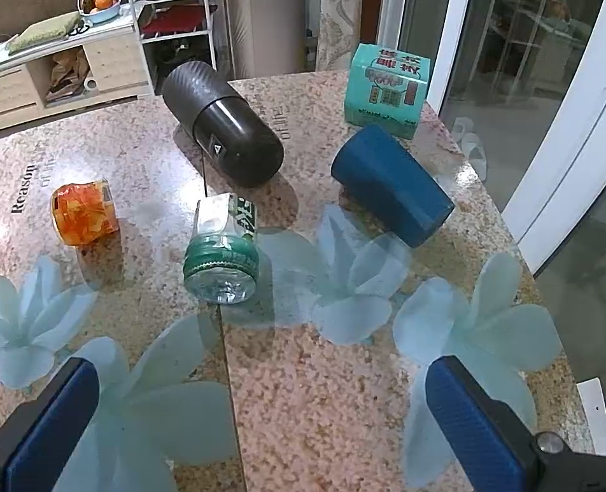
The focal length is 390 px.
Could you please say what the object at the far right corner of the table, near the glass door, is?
A teal box
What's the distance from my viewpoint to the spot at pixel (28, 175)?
43.6 cm
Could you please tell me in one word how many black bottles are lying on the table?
One
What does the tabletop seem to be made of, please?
The tabletop seems to be made of speckled stone, such as granite or marble.
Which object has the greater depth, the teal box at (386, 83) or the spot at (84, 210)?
the teal box
